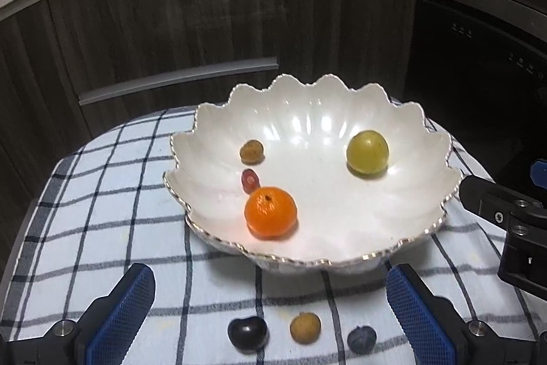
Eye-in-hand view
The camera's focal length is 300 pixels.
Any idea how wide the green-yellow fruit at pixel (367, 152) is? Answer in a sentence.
That'd be about 48 mm.
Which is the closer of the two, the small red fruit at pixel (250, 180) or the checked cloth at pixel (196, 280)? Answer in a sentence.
The checked cloth sits closer.
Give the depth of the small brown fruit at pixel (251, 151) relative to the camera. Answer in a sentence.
I'd estimate 338 mm.
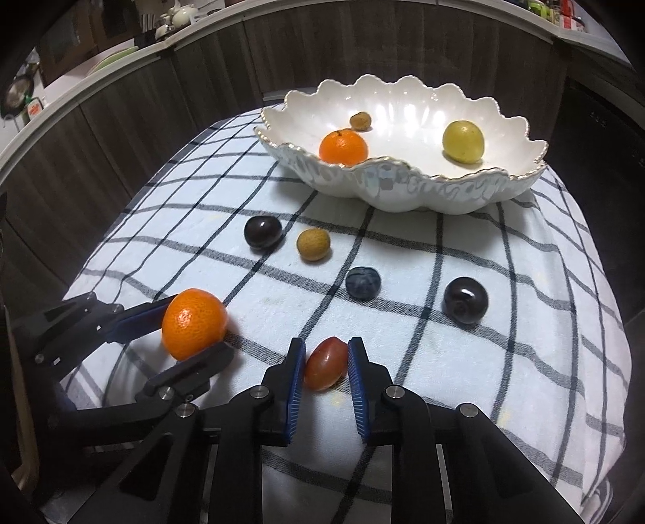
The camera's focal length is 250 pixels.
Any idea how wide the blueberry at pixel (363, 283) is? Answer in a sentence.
That'd be about 22 mm.
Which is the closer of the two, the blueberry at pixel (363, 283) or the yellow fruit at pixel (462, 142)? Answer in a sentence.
The blueberry sits closer.
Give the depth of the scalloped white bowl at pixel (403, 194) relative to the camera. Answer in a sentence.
I'd estimate 136 mm.
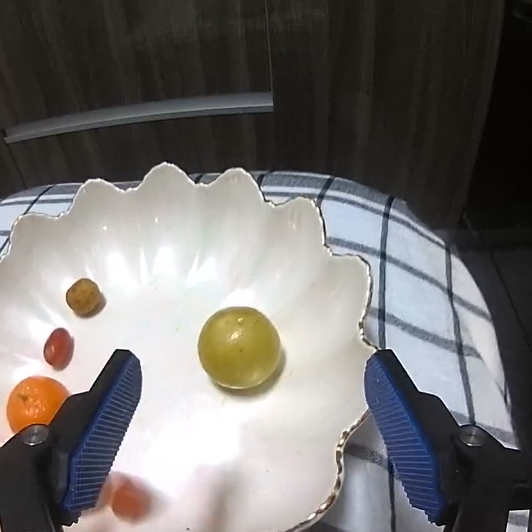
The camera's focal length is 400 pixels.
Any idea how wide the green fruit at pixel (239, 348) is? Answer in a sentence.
That'd be about 46 mm.
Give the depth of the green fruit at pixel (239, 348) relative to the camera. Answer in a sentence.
I'd estimate 208 mm.
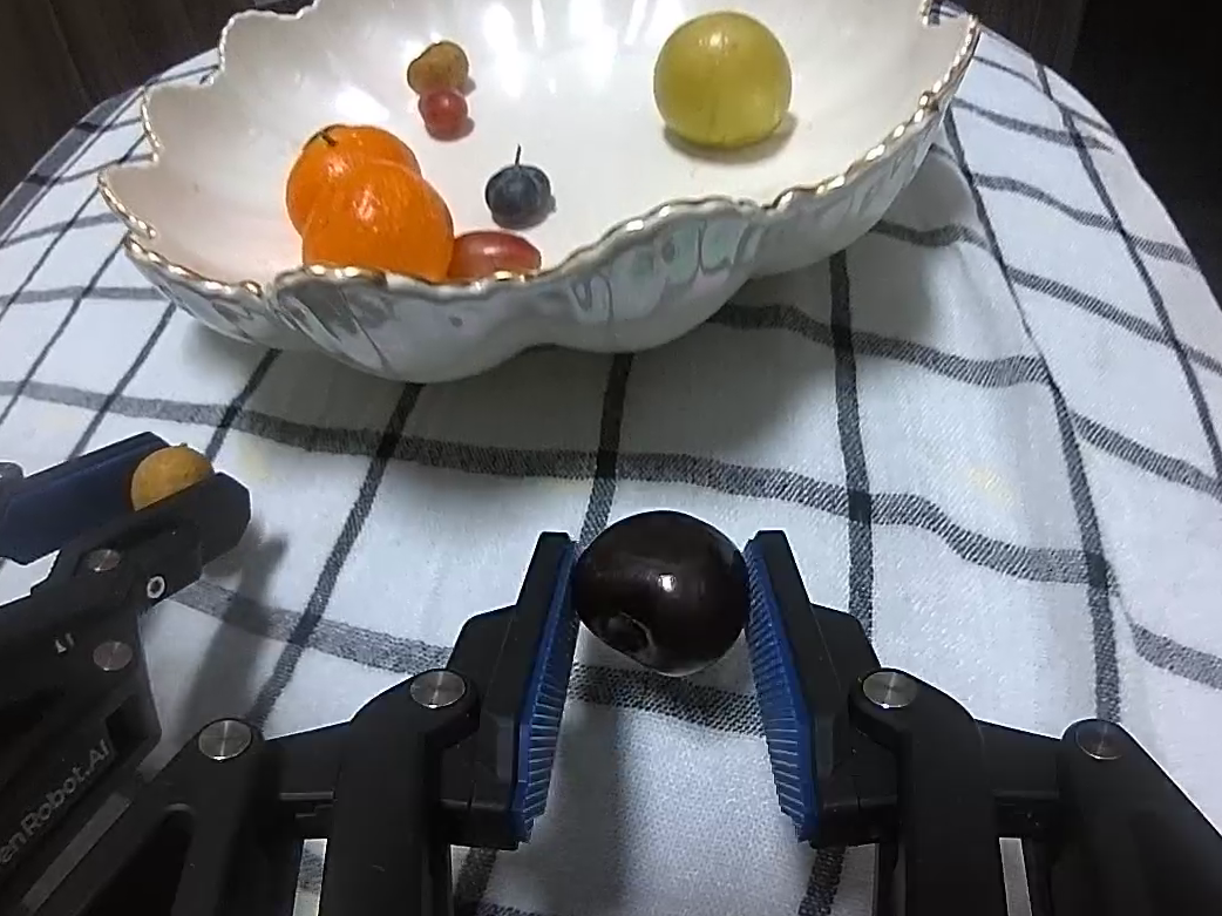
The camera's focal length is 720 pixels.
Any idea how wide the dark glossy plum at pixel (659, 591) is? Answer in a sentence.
That'd be about 28 mm.
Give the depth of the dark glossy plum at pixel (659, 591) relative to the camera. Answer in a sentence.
I'd estimate 105 mm.
